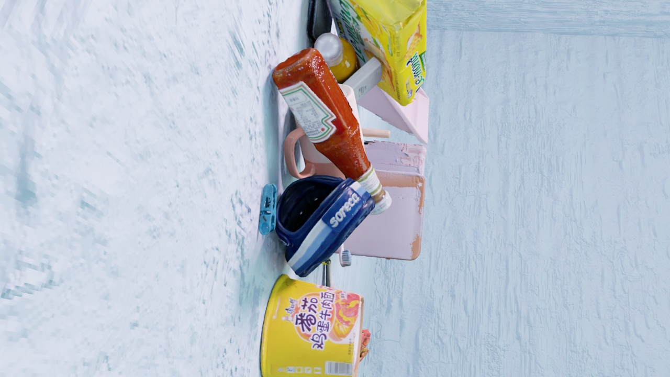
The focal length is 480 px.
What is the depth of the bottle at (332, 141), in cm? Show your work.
Endpoints: (290, 57), (383, 212)
Actual size ≈ 20.3 cm
Size in pixels = √((383 - 290)² + (212 - 57)²) = 181 px
Depth = focal length × actual size / size in pixels = 480 × 20.3 / 181 = 53.8 cm
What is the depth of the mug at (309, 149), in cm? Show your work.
Endpoints: (343, 84), (344, 179)
Actual size ≈ 12.0 cm
Size in pixels = √((344 - 343)² + (179 - 84)²) = 95 px
Depth = focal length × actual size / size in pixels = 480 × 12.0 / 95 = 60.6 cm
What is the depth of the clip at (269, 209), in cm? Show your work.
Endpoints: (269, 183), (266, 235)
Actual size ≈ 5.5 cm
Size in pixels = √((269 - 266)² + (235 - 183)²) = 52 px
Depth = focal length × actual size / size in pixels = 480 × 5.5 / 52 = 50.8 cm
